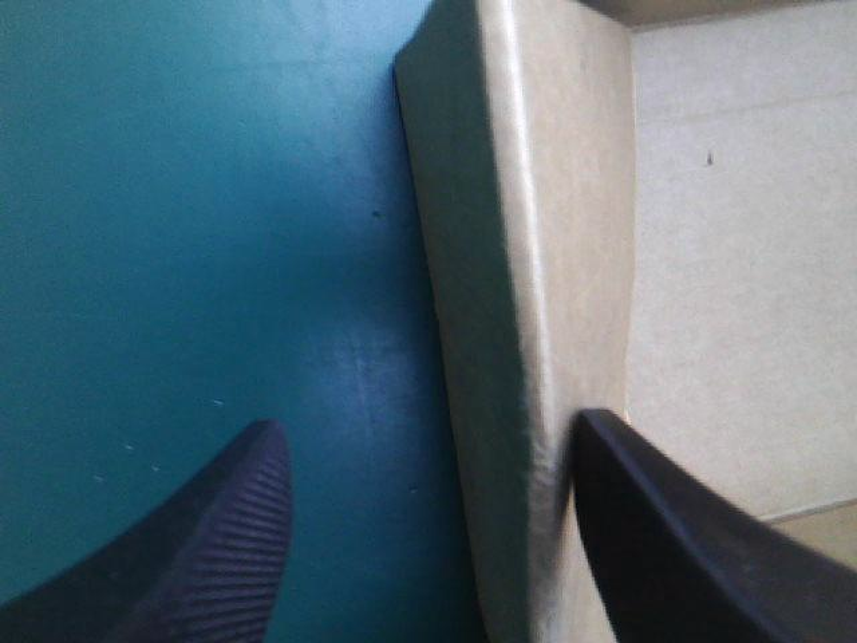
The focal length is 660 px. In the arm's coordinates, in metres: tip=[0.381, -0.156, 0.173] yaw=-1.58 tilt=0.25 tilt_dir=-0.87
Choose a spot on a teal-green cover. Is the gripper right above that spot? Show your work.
Teal-green cover: at (161, 201)
Spot straight below the gripper: (374, 336)
Offset right in the picture ~ -0.058 m
Offset up in the picture ~ 0.043 m
Picture right, in the arm's axes = (cos(yaw), sin(yaw)) = (cos(-1.58), sin(-1.58)) = (-0.009, -1.000)
Picture up, in the arm's axes = (-sin(yaw), cos(yaw)) = (1.000, -0.009)
Move = offset right * picture right + offset up * picture up = -0.058 * (-0.009, -1.000) + 0.043 * (1.000, -0.009) = (0.044, 0.058) m
New position = tip + move = (0.381, -0.156) + (0.044, 0.058) = (0.425, -0.098) m
Length of the move = sqrt(0.044**2 + 0.058**2) = 0.073 m
Lined up (within 0.02 m)? 0.073 >= 0.02, so no
